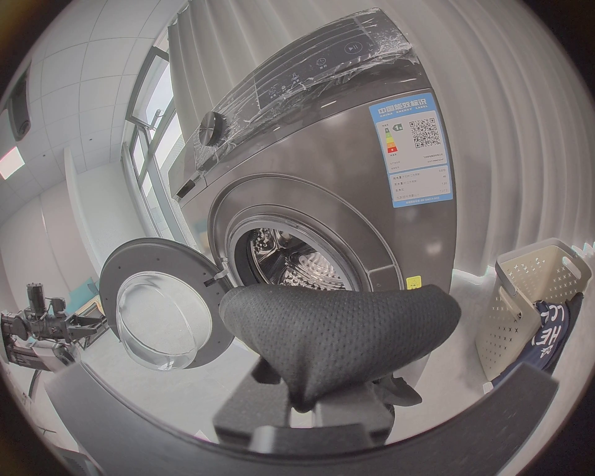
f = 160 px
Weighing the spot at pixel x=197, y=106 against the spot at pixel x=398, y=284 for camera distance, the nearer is the spot at pixel x=398, y=284.
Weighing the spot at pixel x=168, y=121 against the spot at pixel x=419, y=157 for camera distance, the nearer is the spot at pixel x=419, y=157.
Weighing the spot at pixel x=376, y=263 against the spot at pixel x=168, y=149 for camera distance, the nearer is the spot at pixel x=376, y=263.
